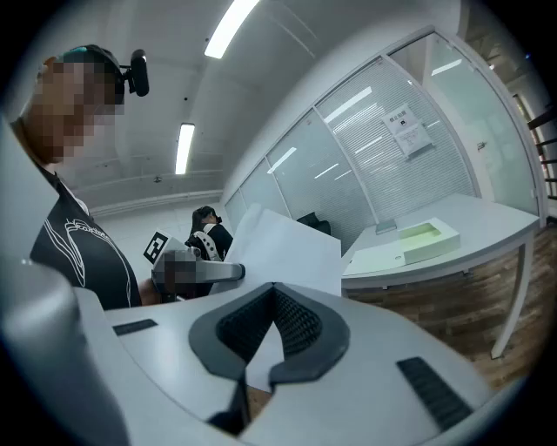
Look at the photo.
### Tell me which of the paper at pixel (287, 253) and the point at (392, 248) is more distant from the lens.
point at (392, 248)

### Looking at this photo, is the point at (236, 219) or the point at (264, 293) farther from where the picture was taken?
point at (236, 219)

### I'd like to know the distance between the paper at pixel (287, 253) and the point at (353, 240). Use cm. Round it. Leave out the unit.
143

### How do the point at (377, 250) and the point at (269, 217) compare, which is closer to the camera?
point at (269, 217)

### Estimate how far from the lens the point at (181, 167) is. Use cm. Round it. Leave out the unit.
195

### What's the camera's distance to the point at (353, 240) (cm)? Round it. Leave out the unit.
135

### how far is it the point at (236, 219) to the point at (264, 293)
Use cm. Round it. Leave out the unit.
293

